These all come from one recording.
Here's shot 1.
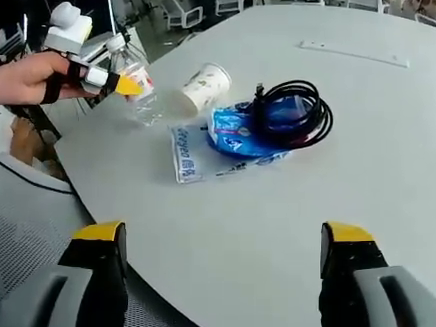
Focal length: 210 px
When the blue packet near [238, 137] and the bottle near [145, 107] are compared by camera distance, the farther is the bottle.
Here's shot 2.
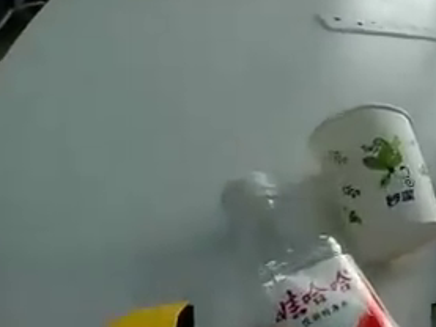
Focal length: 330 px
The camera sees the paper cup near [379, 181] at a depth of 16 cm.
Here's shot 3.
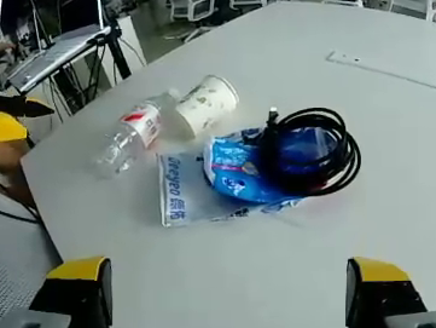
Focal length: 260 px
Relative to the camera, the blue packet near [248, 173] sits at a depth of 25 cm.
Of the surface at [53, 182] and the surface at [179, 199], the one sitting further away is the surface at [53, 182].
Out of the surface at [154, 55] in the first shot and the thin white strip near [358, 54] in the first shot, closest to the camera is the thin white strip near [358, 54] in the first shot.
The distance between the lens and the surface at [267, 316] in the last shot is 18 cm.
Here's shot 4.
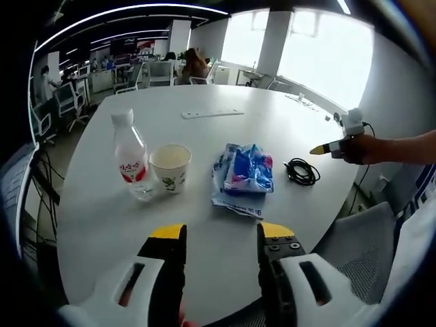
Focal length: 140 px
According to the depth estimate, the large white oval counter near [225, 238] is 22 cm from the camera.
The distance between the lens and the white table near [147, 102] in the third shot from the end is 29 cm.
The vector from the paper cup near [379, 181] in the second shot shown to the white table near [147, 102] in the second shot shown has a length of 21 cm.
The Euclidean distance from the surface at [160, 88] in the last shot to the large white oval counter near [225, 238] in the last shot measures 100 cm.
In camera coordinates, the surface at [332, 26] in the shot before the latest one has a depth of 62 cm.
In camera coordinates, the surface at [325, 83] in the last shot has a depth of 177 cm.
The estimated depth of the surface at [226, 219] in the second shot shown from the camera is 20 cm.
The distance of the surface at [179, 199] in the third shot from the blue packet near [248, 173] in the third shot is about 8 cm.
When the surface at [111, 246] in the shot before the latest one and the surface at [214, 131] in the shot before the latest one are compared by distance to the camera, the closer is the surface at [111, 246] in the shot before the latest one.
